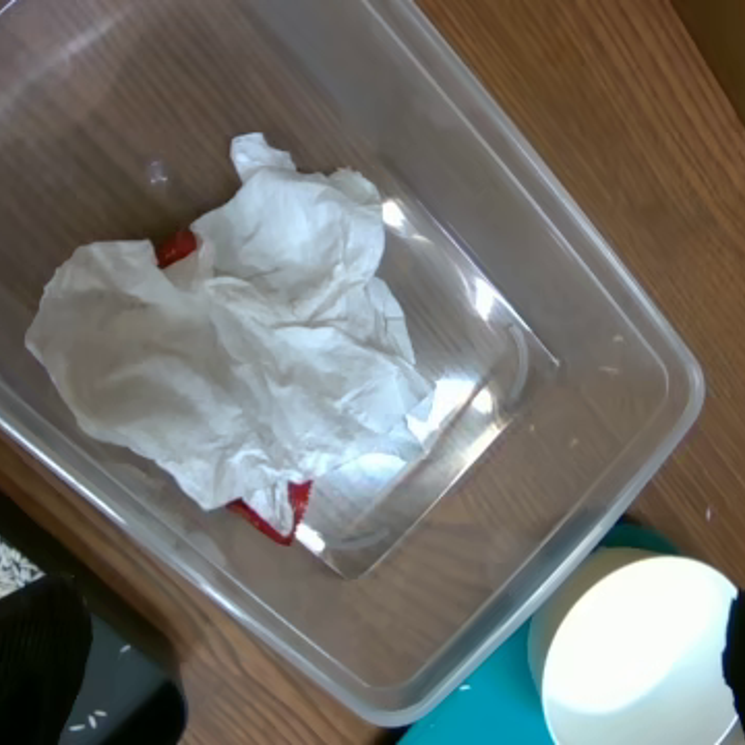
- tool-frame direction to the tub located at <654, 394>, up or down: down
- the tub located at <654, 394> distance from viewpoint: 27 centimeters
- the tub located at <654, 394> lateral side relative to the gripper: right
